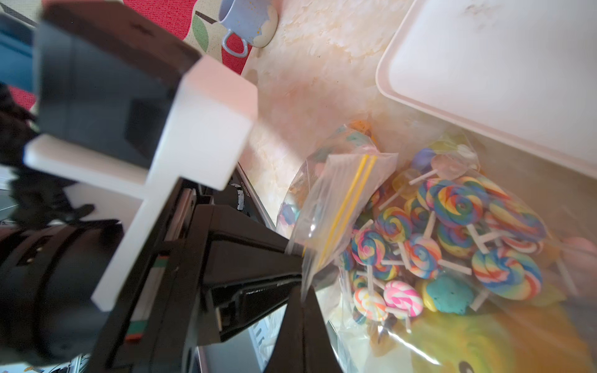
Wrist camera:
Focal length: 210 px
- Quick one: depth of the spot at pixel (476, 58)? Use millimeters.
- 173 mm or so.
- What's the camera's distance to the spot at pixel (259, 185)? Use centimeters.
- Approximately 37.4 cm.
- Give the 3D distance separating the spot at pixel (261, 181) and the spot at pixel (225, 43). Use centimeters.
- Roughly 27.8 cm.
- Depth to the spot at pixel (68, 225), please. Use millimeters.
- 81 mm from the camera.
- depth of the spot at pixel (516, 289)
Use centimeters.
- Maybe 11.0 cm.
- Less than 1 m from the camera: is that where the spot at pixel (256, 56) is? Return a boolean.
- true
